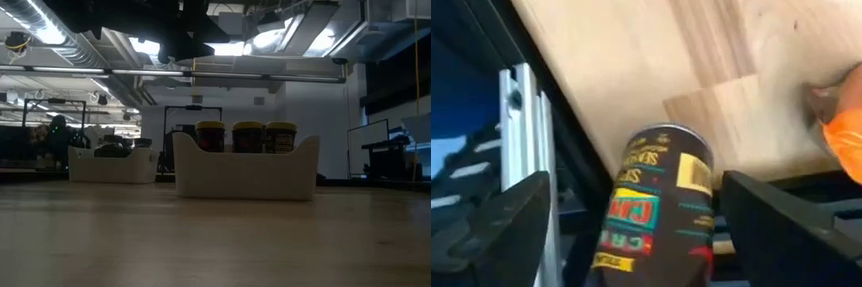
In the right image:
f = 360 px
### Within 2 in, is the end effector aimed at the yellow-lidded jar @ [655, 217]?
Yes

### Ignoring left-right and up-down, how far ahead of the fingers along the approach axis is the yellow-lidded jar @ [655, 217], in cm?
That'd be 2.0 cm.

